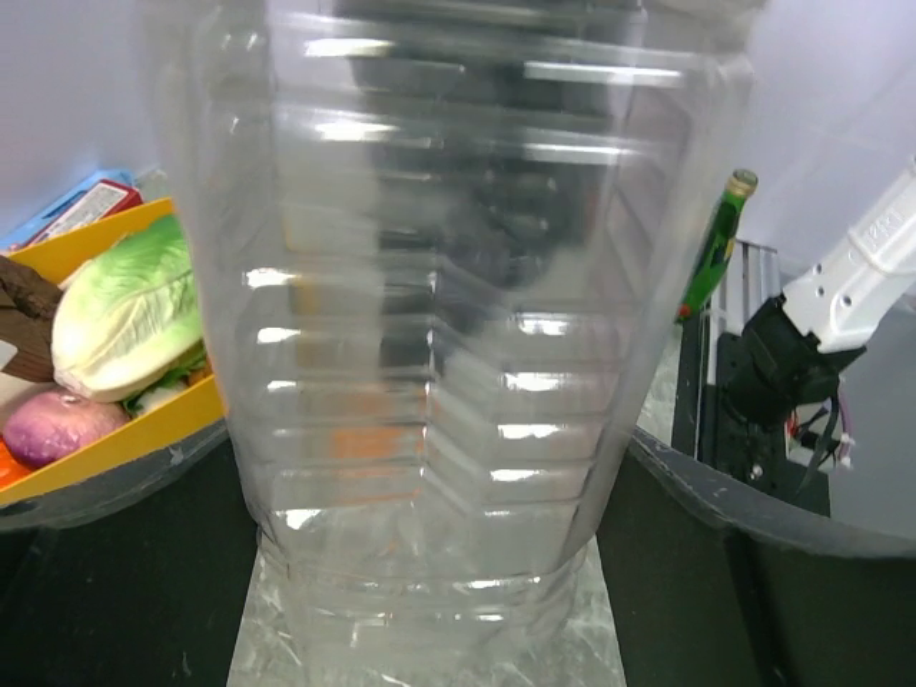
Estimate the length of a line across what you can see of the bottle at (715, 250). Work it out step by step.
Actual span ≈ 17.0 cm
Edges: (692, 315), (746, 169)
Span in pixels = sqrt((746 - 692)^2 + (315 - 169)^2) = 156 px
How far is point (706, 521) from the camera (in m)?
0.08
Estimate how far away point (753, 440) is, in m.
0.56
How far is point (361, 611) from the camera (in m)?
0.13
